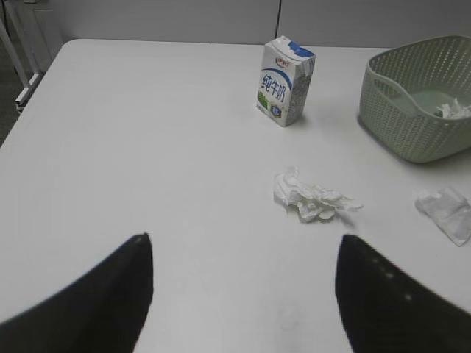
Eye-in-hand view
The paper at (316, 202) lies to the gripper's right.
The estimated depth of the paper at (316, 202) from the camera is 39.1 centimetres.
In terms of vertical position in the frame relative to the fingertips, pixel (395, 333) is further down.
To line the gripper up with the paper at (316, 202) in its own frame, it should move 8.4 centimetres to the right and 10.6 centimetres down.
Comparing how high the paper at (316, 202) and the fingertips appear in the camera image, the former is higher.
